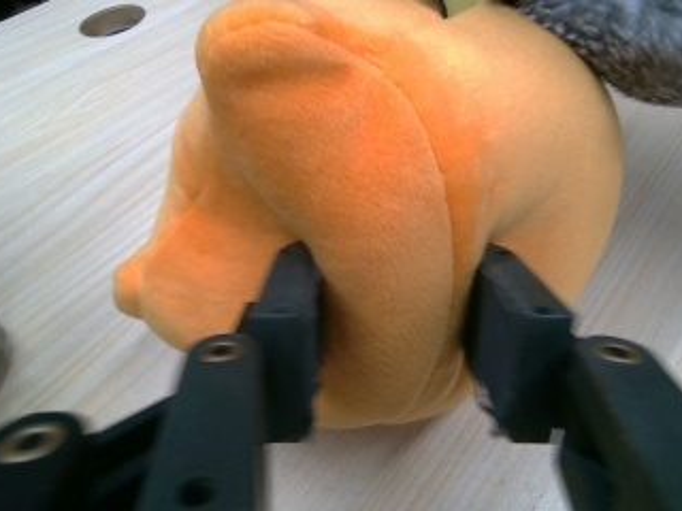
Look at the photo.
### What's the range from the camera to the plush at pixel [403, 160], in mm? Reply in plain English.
Along the camera's viewing axis, the plush at pixel [403, 160] is 81 mm out.

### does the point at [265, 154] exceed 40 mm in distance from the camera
yes

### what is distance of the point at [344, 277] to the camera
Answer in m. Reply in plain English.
The estimated depth of the point at [344, 277] from the camera is 0.087 m.

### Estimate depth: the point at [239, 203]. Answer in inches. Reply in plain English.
In camera coordinates, the point at [239, 203] has a depth of 4.0 in.

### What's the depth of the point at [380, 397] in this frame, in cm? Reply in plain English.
The point at [380, 397] is at a depth of 9.5 cm.

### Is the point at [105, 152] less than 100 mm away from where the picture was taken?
no

